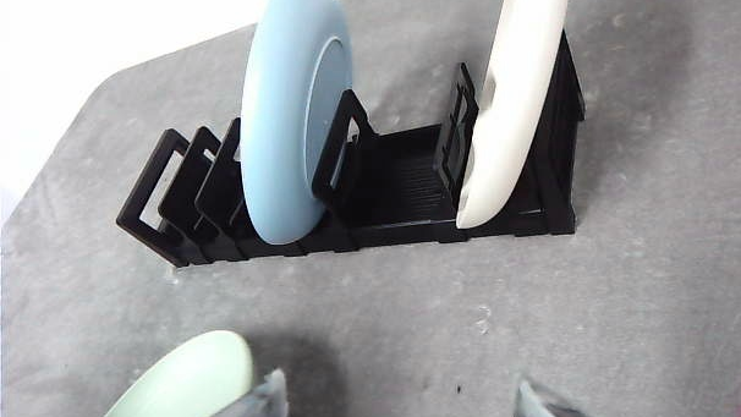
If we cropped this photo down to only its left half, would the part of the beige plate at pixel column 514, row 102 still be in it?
no
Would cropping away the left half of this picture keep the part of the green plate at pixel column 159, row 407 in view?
no
